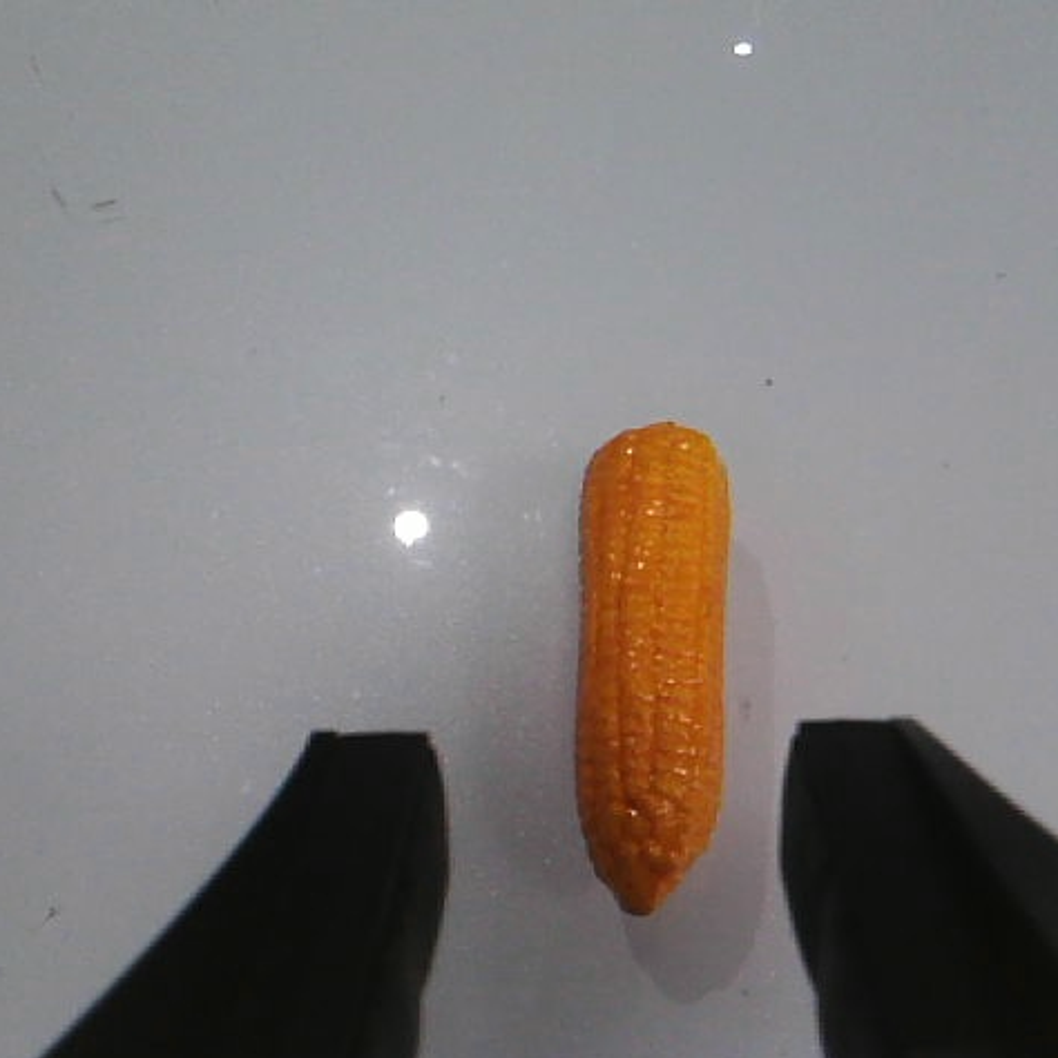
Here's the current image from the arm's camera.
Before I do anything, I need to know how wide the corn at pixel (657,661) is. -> 37 mm
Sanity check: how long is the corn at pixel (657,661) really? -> 127 mm
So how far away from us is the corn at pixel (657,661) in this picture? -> 271 mm
